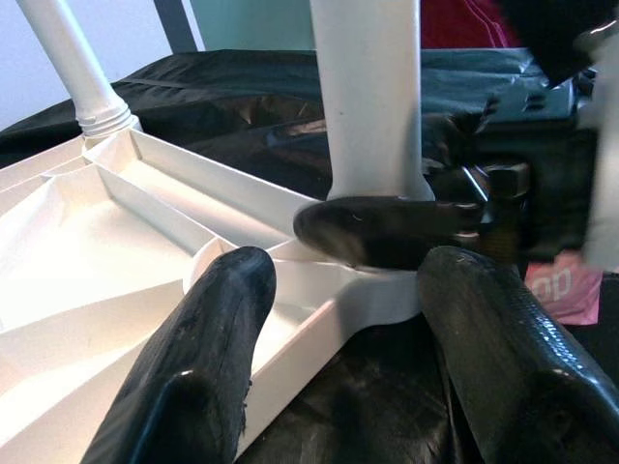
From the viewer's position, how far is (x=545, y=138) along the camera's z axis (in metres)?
0.106

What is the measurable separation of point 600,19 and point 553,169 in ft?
0.118

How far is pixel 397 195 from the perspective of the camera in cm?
13.9

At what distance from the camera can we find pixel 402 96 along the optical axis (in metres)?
0.124

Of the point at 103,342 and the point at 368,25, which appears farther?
the point at 103,342

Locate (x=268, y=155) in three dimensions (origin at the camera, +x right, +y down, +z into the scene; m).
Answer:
(-0.034, -0.055, 0.287)

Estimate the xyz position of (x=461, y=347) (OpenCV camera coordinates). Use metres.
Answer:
(0.030, 0.024, 0.079)

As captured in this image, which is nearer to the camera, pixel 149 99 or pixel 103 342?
pixel 103 342

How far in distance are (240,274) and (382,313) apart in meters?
0.091

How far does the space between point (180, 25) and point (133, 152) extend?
1.724 feet

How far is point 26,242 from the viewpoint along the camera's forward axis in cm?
24.8

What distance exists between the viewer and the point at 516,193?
11.2 centimetres

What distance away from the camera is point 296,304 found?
17.1 centimetres

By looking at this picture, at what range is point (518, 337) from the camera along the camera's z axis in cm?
6.1

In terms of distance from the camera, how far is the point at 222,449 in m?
0.065

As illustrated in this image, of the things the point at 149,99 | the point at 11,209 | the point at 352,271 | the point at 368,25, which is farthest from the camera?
the point at 149,99

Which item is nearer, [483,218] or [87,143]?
[483,218]

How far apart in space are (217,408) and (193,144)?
0.315 meters

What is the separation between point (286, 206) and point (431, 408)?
117 mm

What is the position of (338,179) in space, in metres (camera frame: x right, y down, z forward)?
(0.009, -0.019, 0.147)

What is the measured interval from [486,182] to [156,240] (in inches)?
7.26

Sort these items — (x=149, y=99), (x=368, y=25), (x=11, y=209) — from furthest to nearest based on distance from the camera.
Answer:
(x=149, y=99), (x=11, y=209), (x=368, y=25)

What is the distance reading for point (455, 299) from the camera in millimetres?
84
